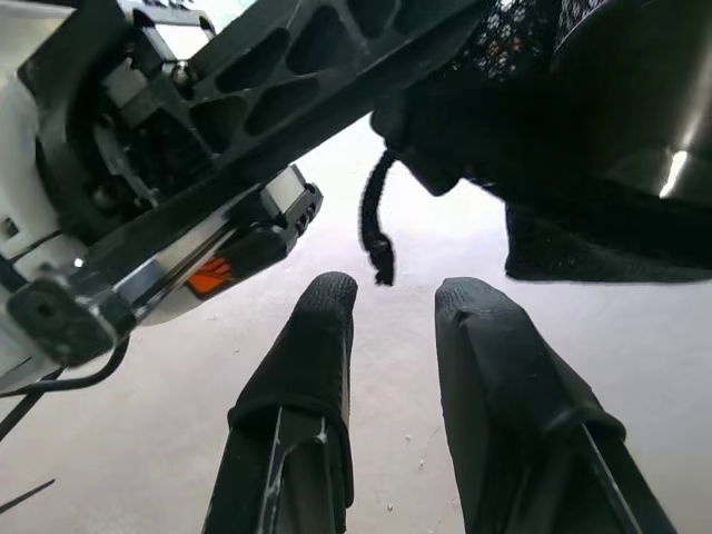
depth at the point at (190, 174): 0.088 m.
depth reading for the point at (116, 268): 0.091 m.
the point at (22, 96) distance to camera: 0.090 m.
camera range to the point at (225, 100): 0.079 m.
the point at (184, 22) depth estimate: 0.096 m.
